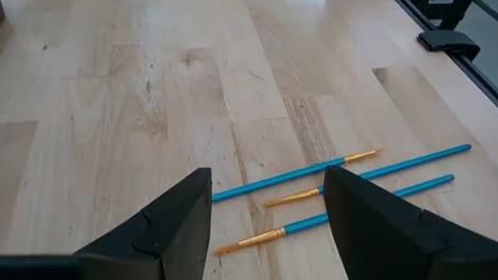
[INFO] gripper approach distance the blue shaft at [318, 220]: 8.2 cm
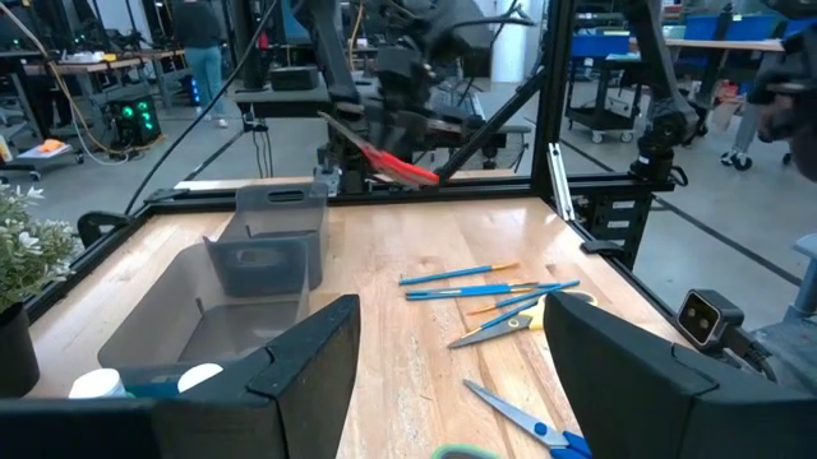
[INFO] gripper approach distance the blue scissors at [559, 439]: 15.5 cm
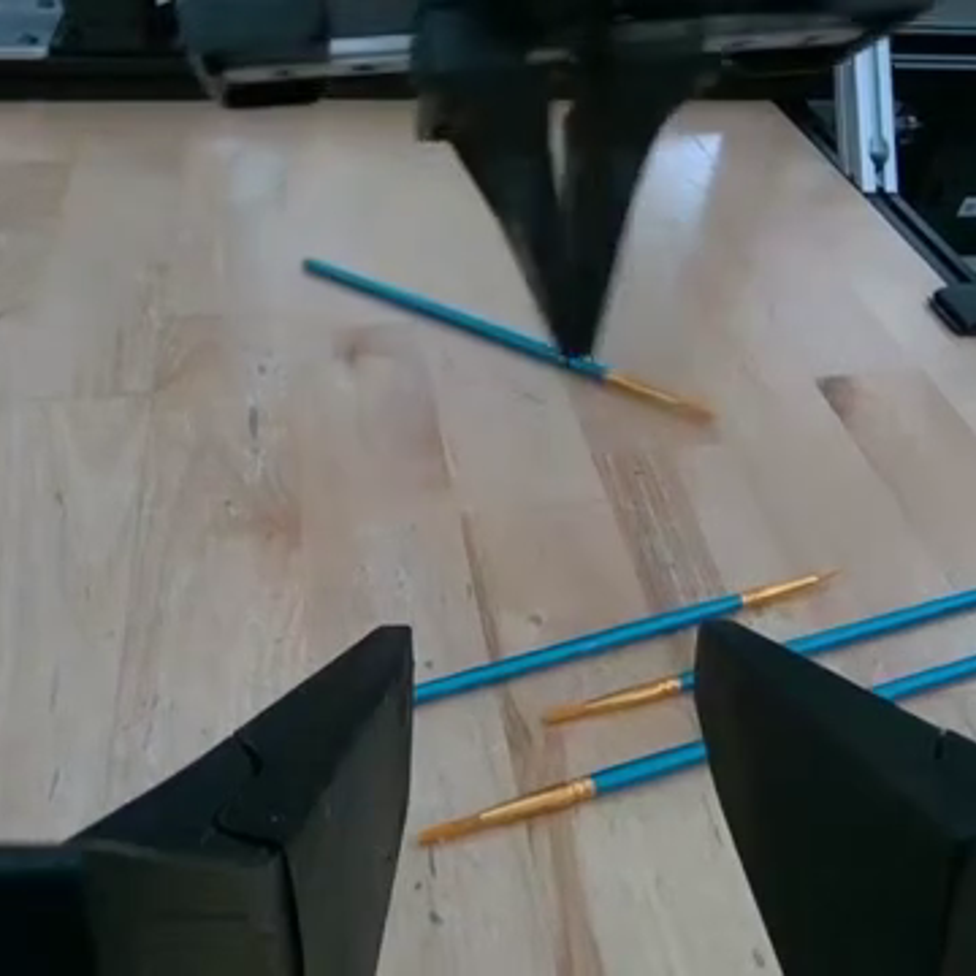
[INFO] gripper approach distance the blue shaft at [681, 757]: 8.2 cm
